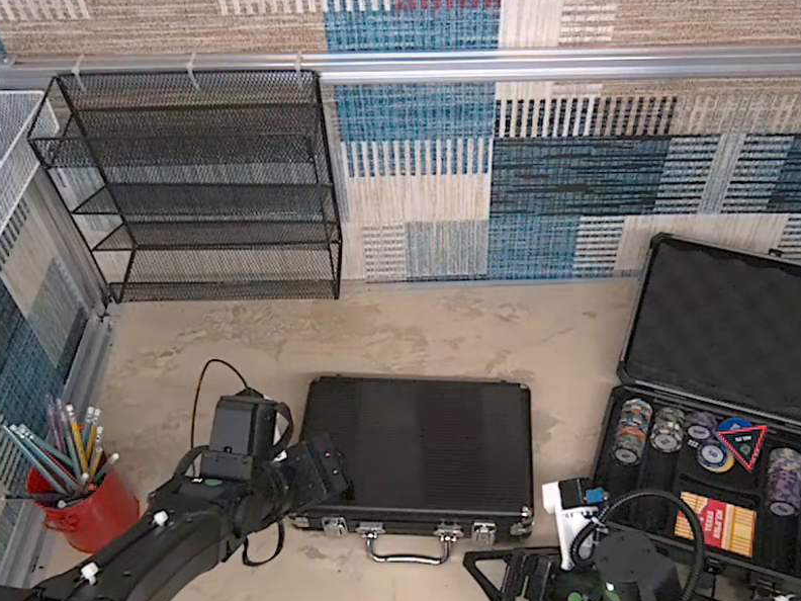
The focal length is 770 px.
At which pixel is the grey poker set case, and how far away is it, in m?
(740, 405), 1.012 m
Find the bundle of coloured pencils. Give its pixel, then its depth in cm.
(69, 456), 89.9 cm
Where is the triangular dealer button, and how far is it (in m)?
(744, 443), 1.000 m
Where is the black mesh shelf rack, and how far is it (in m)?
(182, 185), 1.116 m
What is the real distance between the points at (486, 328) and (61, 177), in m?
0.653
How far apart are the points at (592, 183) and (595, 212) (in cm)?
5.9
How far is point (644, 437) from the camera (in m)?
1.008
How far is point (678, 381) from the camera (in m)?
1.033
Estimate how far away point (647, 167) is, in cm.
112.1
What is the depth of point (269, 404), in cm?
74.8
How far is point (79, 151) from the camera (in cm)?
101.5
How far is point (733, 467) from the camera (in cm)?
100.7
